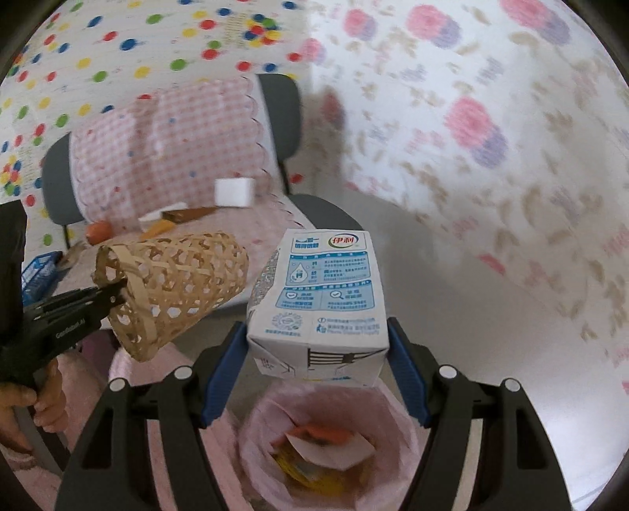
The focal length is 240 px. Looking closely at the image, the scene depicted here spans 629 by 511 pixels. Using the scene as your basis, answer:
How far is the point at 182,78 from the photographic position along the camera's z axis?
0.502 meters

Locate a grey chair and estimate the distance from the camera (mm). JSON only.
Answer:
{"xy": [282, 113], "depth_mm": 535}

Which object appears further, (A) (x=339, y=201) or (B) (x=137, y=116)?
(A) (x=339, y=201)

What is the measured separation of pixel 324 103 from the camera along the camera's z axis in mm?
712

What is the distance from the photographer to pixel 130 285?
0.105 metres

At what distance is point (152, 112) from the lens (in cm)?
42.1

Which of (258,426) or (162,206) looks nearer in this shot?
(258,426)

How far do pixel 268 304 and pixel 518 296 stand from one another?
0.510 m

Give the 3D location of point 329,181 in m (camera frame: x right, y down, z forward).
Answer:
(0.057, -0.313, 0.865)

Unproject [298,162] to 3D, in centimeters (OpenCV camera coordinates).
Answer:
(-6.2, -41.2, 91.3)

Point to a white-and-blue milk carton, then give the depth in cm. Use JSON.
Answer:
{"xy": [322, 299], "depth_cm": 11.9}

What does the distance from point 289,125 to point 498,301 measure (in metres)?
0.657

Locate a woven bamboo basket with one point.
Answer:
(172, 283)

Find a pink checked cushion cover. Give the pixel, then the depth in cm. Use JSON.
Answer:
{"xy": [172, 133], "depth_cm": 46.1}

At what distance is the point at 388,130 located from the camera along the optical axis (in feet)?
1.774

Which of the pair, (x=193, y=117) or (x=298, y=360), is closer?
(x=298, y=360)

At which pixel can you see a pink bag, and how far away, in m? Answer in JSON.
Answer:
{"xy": [260, 416], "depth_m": 0.327}

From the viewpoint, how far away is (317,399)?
403 mm

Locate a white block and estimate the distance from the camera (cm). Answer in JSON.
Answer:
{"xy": [234, 191], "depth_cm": 53.3}

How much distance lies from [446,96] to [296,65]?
58.2cm

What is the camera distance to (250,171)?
578 mm

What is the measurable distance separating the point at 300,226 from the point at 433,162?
1.107ft

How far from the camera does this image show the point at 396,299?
0.747 m
